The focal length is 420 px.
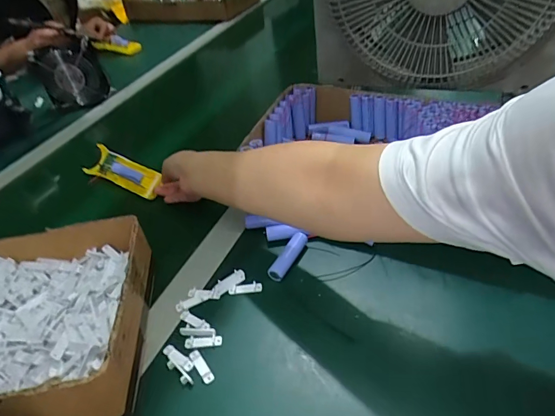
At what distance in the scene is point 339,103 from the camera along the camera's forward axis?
67.0 cm

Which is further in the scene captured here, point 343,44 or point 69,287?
point 343,44

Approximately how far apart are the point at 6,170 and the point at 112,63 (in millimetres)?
747

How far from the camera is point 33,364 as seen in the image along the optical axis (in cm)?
36.6

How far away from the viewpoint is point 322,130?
64.3 cm

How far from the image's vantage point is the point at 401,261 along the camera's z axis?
0.468 m

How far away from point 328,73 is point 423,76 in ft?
0.512

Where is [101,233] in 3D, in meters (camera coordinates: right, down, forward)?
(-0.200, 0.029, 0.474)

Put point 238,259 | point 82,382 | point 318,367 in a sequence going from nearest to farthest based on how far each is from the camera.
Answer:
point 82,382 < point 318,367 < point 238,259

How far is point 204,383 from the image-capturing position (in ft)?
1.265

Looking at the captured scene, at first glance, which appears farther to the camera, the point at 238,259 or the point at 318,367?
the point at 238,259

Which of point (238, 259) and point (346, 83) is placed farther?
point (346, 83)

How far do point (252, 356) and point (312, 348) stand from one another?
0.191ft

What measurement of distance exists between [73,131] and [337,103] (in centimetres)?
53.6

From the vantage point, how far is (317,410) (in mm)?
355

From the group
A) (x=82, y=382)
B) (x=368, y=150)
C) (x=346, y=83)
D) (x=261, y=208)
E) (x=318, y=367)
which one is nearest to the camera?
(x=82, y=382)

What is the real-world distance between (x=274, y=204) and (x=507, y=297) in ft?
0.840

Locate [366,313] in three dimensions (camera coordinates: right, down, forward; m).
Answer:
(0.091, 0.108, 0.427)

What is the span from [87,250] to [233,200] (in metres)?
0.183

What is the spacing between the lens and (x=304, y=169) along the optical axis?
1.218ft

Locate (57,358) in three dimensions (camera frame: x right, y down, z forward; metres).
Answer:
(-0.188, 0.129, 0.356)

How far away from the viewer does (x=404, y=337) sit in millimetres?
405

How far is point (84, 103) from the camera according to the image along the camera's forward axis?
888 millimetres
